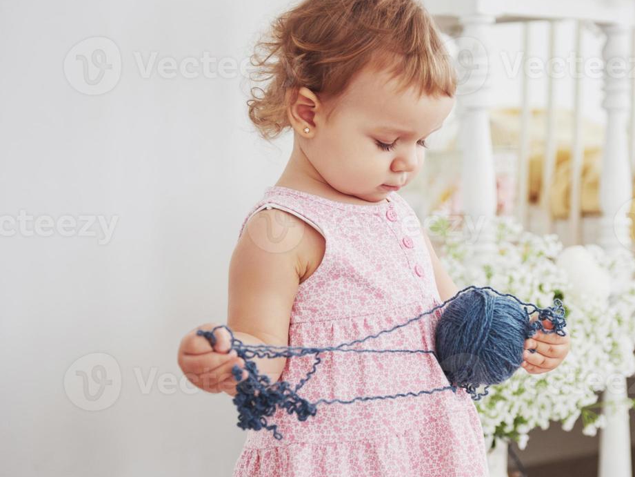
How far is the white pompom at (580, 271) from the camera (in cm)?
226.5
